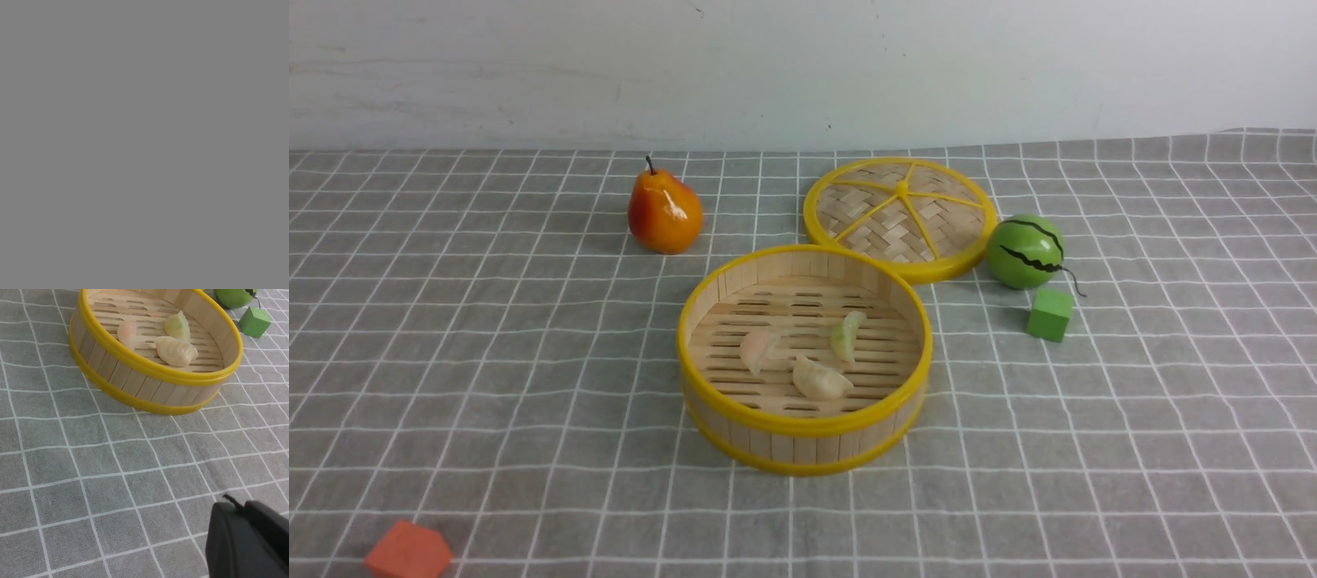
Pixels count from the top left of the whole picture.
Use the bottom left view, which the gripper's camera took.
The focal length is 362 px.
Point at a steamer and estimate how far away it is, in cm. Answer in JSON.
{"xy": [151, 375], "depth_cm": 40.5}
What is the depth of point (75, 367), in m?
0.466
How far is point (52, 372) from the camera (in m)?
0.445
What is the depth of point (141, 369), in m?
0.404
